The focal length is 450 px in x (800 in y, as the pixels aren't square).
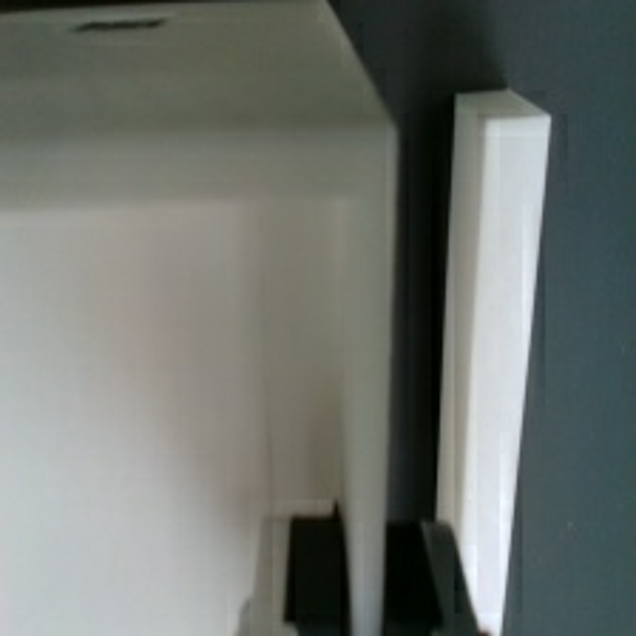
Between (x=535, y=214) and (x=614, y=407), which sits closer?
(x=535, y=214)

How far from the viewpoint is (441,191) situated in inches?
6.88

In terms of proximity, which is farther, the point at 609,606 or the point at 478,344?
the point at 609,606

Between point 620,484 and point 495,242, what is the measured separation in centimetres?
12.1

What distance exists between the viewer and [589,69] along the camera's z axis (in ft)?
0.548

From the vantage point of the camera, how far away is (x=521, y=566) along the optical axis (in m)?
0.220

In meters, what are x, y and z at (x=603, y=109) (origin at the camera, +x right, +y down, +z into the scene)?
(0.107, -0.044, 0.171)

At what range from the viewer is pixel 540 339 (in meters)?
0.192

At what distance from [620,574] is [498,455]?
111 mm

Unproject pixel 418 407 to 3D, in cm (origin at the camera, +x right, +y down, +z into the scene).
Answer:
(4.2, 2.3, 19.7)

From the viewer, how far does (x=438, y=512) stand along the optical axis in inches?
7.97

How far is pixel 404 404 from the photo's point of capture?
19.6cm

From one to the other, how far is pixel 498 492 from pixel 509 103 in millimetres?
81

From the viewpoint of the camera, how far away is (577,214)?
0.180m

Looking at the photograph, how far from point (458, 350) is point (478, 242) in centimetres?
3.3

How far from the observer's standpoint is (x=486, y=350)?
157mm

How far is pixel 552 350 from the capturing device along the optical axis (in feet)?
0.636

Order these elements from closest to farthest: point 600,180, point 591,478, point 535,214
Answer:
point 535,214 < point 600,180 < point 591,478

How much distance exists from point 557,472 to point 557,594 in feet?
0.138

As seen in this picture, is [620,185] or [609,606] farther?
[609,606]

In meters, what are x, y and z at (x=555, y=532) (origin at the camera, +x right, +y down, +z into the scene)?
(0.112, 0.059, 0.216)

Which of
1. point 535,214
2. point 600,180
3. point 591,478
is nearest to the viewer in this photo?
point 535,214

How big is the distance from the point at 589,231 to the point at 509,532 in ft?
0.248
